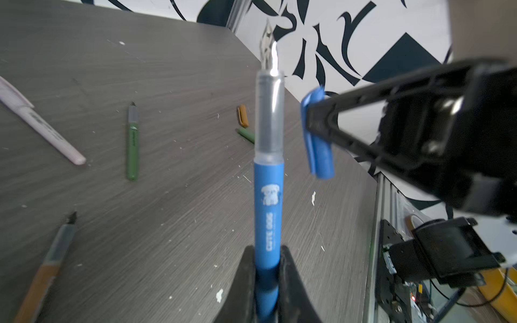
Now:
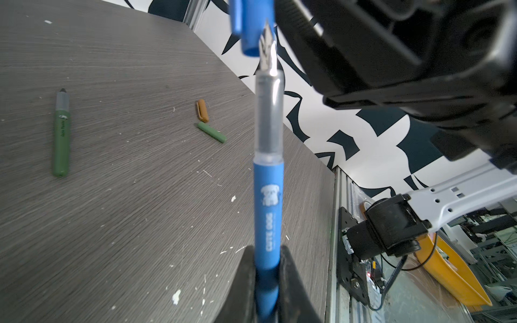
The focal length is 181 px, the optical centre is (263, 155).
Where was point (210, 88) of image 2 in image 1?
[250, 92]
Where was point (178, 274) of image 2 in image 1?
[221, 274]
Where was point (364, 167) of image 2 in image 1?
hidden
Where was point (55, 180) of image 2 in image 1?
[129, 183]
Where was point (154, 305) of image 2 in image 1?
[201, 300]
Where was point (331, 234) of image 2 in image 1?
[370, 249]
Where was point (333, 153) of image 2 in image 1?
hidden
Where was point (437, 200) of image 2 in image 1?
[514, 231]
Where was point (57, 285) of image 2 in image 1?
[131, 272]
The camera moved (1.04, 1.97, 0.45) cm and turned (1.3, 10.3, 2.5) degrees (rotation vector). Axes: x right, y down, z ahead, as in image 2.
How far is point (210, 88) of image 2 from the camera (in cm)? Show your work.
Match in image 1: (250, 92)
Lens distortion: small
Without the rotation = (250, 92) rotated by (-1.3, -10.3, -2.5) degrees = (214, 96)
Shift in y = 96 - 88 = 8 px, too small to triangulate
Depth ~ 46.8 cm
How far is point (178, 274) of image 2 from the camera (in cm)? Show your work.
Match in image 1: (221, 274)
Lens distortion: small, but non-square pixels can throw off triangulation
Depth ~ 19.1 cm
